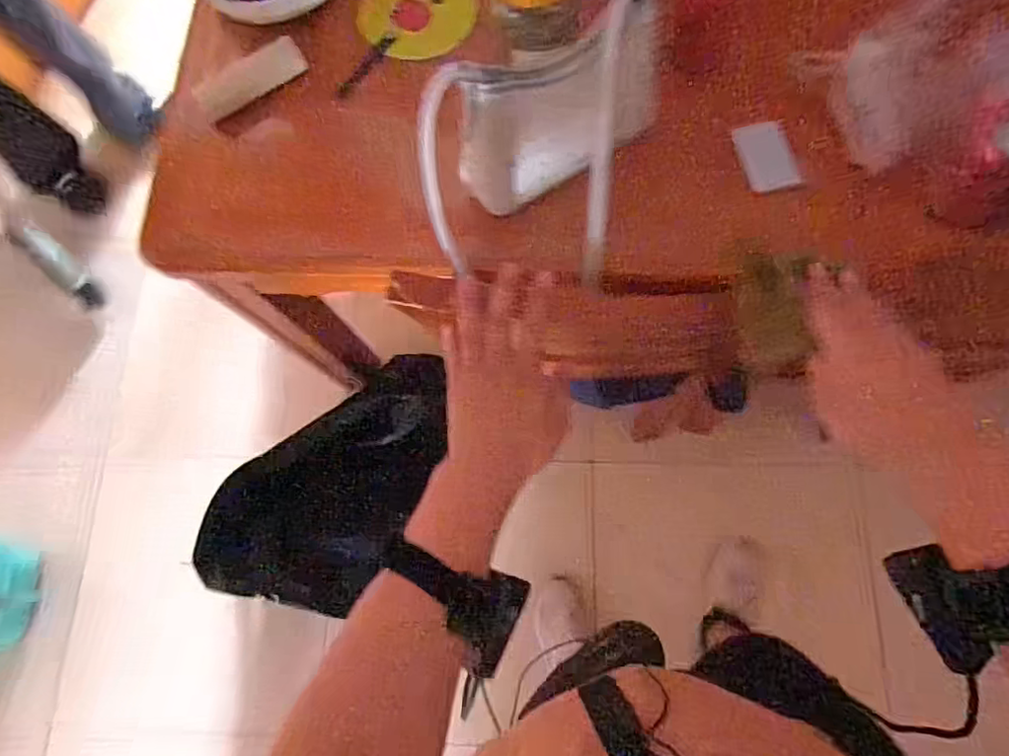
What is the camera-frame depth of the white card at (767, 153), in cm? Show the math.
Edges: (754, 123), (780, 190)
Physical span across the line of sight: about 8.9 cm
Span in pixels = sqrt((780 - 754)^2 + (190 - 123)^2) = 72 px
Focal length: about 590 px
Distance from the camera = focal length * physical span / span in pixels = 590 * 8.9 / 72 = 72.9 cm
